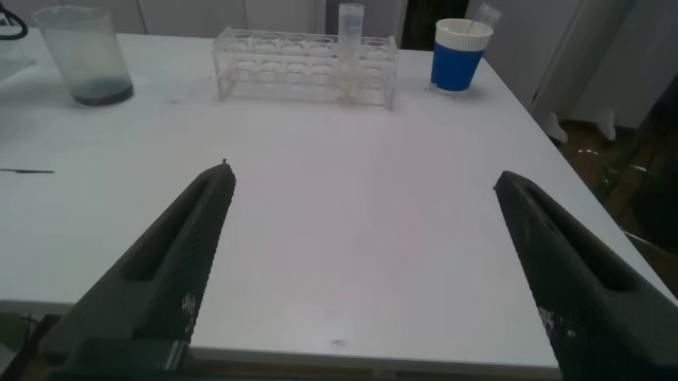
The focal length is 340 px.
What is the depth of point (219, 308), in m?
0.242
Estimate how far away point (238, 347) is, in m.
0.220
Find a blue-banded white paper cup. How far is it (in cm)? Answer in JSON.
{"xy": [462, 36], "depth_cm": 45.3}
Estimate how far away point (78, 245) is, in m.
0.279
